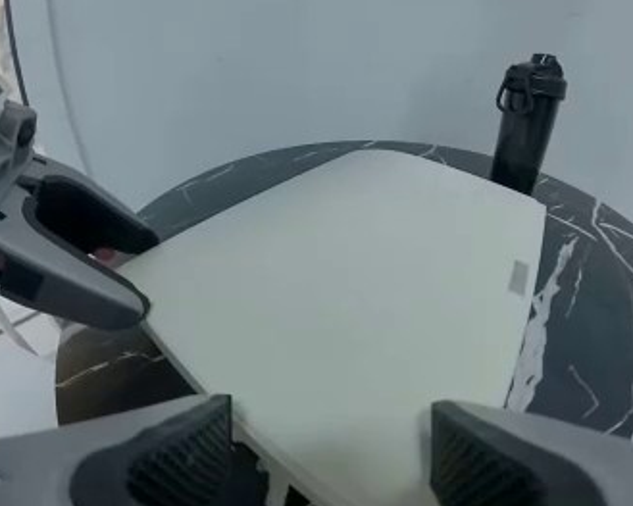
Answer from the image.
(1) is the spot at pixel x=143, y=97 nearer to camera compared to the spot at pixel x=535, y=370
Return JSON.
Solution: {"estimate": false}
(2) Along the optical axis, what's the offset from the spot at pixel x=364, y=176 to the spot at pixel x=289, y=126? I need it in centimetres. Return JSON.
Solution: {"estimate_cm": 97.4}
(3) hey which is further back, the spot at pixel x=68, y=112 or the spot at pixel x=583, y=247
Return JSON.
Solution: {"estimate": "spot at pixel x=68, y=112"}
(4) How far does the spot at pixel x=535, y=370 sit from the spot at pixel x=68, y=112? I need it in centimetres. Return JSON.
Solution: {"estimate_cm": 122.2}
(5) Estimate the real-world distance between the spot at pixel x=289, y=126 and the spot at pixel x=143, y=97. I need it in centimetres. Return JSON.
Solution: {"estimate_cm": 59.7}
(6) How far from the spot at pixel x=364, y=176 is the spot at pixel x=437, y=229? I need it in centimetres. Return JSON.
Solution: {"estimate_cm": 8.8}
